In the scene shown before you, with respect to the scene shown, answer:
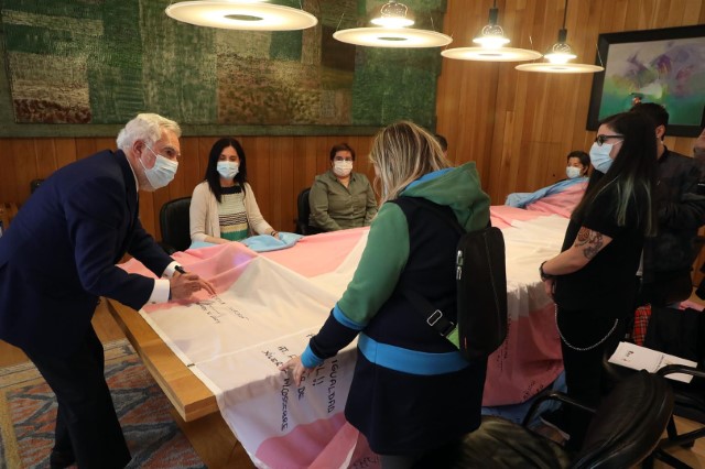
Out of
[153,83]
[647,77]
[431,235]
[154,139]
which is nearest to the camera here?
[431,235]

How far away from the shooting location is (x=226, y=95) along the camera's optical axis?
12.4 ft

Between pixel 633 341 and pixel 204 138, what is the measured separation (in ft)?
10.6

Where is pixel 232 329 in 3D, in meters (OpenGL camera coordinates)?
(-0.41, -0.33, -1.64)

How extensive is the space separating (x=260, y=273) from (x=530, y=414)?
1.13m

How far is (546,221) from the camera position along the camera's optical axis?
3480 mm

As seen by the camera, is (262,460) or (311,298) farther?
(311,298)

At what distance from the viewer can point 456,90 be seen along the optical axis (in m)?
5.27

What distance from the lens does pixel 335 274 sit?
218cm

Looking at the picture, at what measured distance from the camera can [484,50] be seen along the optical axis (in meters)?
2.55

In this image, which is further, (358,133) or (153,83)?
(358,133)

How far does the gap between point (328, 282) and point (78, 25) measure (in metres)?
2.46

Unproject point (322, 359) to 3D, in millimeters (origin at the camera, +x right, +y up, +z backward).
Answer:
(-85, -350, -1345)

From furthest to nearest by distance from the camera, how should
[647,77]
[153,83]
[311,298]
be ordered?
[647,77] → [153,83] → [311,298]

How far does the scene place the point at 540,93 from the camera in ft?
16.6

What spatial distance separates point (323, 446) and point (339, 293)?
1.92ft

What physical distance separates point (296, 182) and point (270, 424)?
3.18 meters

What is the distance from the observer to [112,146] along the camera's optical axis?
344cm

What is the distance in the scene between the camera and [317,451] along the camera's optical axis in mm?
1546

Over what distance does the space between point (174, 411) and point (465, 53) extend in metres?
2.39

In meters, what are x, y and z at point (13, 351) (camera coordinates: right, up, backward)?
(-1.99, -0.69, -2.82)

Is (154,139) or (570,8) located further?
(570,8)

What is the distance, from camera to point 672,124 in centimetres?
408
